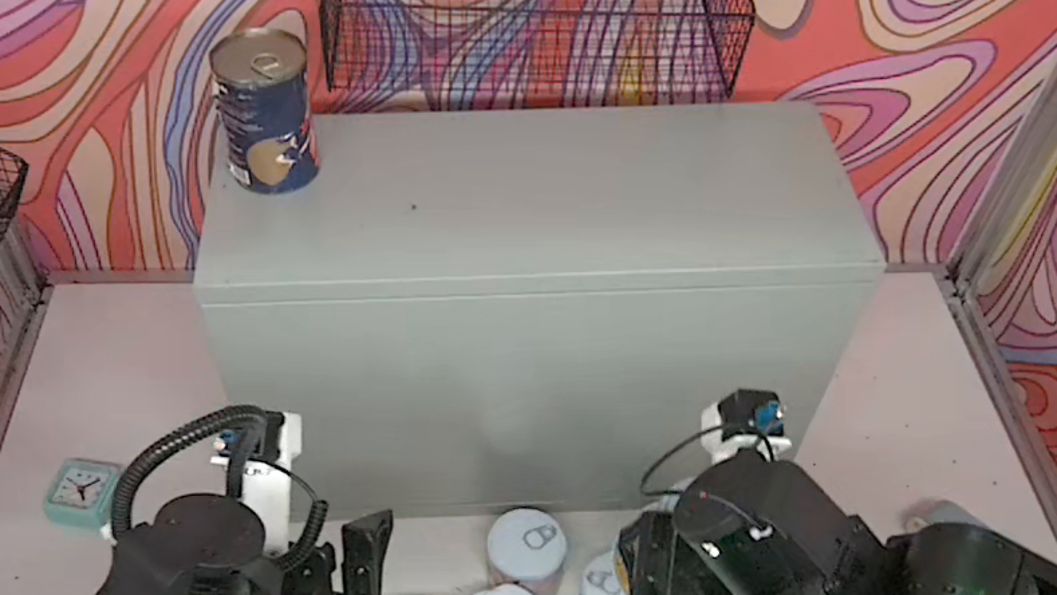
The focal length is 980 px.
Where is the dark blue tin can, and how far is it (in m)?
(260, 74), 0.734 m
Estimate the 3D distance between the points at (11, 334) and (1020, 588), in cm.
113.5
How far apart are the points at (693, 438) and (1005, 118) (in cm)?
81.6
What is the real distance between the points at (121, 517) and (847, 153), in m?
0.98
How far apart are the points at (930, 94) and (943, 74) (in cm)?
2.9
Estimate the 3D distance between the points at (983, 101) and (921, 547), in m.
0.81
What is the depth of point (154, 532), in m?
0.49
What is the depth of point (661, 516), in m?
0.61
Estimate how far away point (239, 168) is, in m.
0.79
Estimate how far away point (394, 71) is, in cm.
106.6
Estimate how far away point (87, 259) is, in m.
1.25
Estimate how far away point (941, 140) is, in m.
1.14
